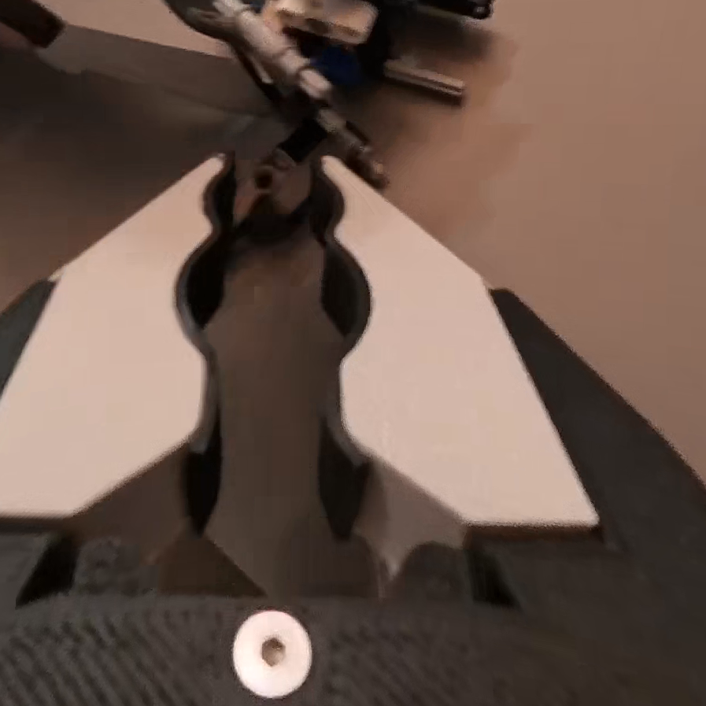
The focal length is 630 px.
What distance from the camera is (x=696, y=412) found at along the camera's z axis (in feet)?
0.54

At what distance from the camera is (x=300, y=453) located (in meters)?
0.17

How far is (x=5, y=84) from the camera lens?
7.18 inches

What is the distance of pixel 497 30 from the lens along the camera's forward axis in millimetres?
175

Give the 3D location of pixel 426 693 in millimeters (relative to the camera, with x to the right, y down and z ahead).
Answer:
(5, 24, 55)

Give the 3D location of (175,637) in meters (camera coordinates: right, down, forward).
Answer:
(-0.015, 0.022, 0.056)

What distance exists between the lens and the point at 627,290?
6.56 inches

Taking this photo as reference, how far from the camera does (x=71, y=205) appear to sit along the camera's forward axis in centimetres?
17.7

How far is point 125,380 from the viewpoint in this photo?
7.8 cm

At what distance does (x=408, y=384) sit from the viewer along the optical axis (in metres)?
0.08

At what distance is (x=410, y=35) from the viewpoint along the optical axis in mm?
176
